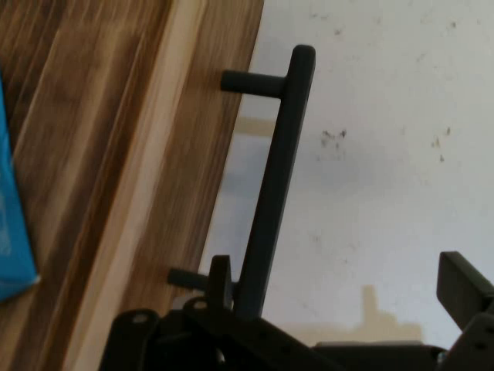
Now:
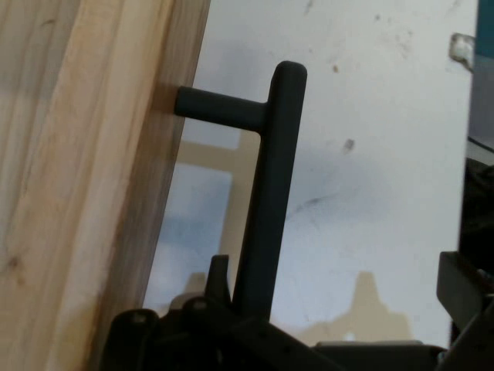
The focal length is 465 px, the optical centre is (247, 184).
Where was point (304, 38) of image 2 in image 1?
out of view
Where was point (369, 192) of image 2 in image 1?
out of view
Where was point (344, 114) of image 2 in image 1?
out of view
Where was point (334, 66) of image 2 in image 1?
out of view
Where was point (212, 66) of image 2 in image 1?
out of view
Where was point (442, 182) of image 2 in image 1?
out of view
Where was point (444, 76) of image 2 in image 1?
out of view
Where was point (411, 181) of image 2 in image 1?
out of view
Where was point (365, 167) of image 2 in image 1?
out of view
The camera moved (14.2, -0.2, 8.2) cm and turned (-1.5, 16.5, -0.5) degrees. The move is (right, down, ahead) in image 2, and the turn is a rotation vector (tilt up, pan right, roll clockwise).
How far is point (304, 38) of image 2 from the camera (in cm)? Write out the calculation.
Same point in image 1: out of view, so can't triangulate
Depth ≈ 29.4 cm
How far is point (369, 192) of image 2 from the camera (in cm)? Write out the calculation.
Same point in image 1: out of view, so can't triangulate
Depth ≈ 27.0 cm
